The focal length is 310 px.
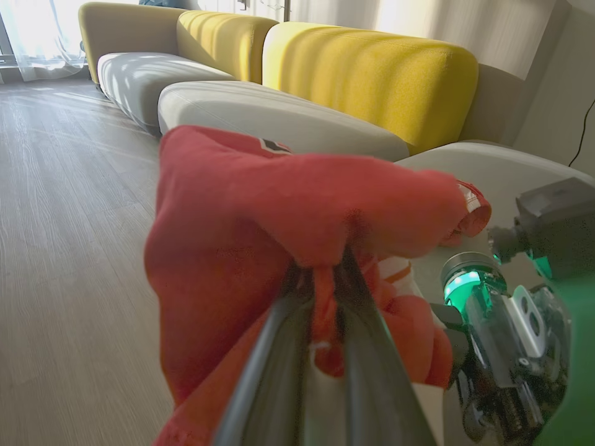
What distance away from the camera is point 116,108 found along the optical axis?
221.7 cm

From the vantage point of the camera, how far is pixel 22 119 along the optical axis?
1916 millimetres

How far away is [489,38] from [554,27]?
219 mm

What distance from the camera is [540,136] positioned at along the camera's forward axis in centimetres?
116.4

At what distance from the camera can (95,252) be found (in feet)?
3.23

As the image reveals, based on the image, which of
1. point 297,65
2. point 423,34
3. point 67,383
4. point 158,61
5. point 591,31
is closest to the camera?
point 67,383

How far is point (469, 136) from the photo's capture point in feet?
3.99

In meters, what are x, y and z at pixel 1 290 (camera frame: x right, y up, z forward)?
(-0.769, -0.177, 0.844)

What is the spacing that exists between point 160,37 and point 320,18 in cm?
139.8

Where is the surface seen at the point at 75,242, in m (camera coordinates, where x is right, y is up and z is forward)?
(-0.695, -0.061, 1.019)

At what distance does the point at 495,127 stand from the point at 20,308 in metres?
1.64

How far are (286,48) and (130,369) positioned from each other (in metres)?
1.52

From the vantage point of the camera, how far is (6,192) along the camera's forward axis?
4.052ft

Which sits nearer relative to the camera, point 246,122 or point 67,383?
point 67,383

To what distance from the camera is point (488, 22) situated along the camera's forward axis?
1.05 m

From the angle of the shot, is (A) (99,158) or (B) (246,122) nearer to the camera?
(B) (246,122)

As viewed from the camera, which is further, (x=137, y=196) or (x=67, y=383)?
(x=137, y=196)

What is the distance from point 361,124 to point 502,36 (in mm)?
638

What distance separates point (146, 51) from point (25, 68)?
1.18 metres

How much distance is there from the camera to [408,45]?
108.3cm

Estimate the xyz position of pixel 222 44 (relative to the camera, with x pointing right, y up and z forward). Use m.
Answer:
(-0.480, 1.148, 1.959)

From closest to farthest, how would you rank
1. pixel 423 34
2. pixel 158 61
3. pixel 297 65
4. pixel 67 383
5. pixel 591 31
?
pixel 67 383 → pixel 591 31 → pixel 423 34 → pixel 297 65 → pixel 158 61

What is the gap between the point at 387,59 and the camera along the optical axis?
1125 mm
